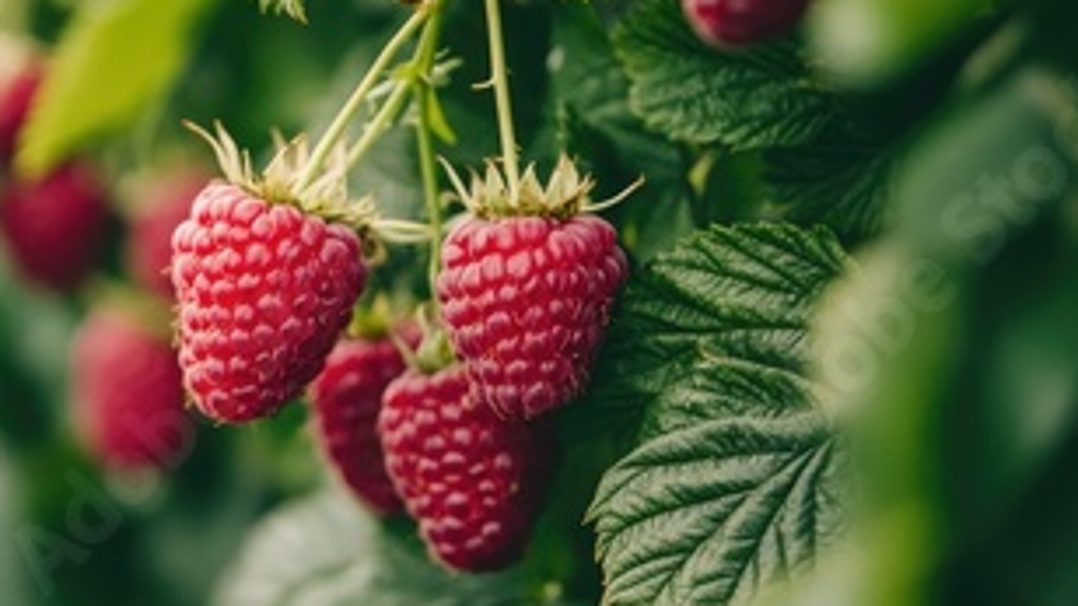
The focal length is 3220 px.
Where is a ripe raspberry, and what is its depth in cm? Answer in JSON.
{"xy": [530, 292], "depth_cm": 31.3}
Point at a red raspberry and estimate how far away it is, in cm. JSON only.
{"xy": [260, 299], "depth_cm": 32.4}
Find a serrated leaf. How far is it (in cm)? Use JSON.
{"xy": [712, 509], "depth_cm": 30.7}
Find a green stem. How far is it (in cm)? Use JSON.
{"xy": [495, 22], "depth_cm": 32.2}
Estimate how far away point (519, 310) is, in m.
0.313
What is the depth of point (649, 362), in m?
0.320
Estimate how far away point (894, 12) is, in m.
0.234
